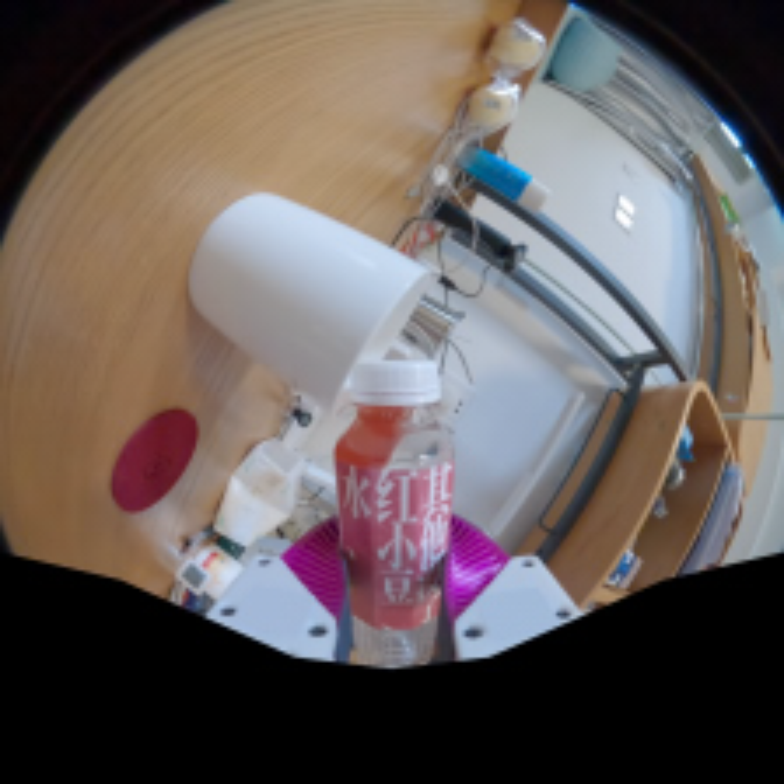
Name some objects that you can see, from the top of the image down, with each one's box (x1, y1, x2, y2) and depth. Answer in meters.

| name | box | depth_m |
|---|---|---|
| blue cylindrical bottle | [458, 147, 550, 210] | 0.282 |
| white cylindrical container | [189, 192, 430, 413] | 0.094 |
| dark red round coaster | [112, 410, 200, 511] | 0.142 |

